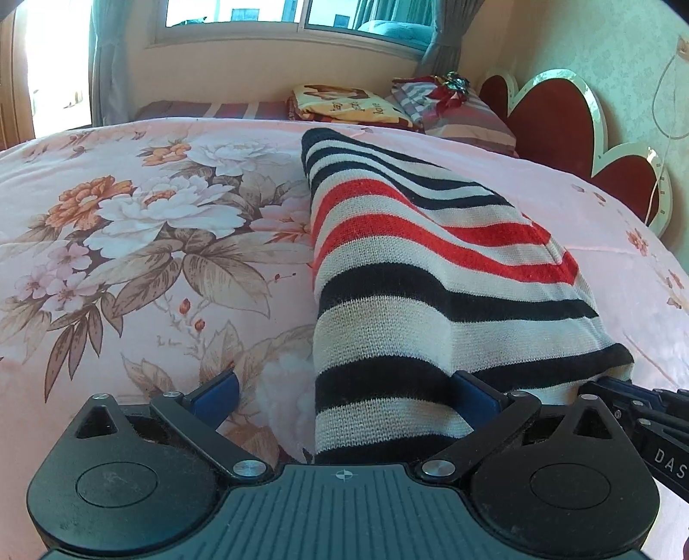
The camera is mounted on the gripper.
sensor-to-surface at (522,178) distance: 45.2cm.
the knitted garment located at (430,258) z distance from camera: 16.5cm.
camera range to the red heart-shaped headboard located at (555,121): 111.1cm.
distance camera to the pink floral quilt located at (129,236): 21.4cm.
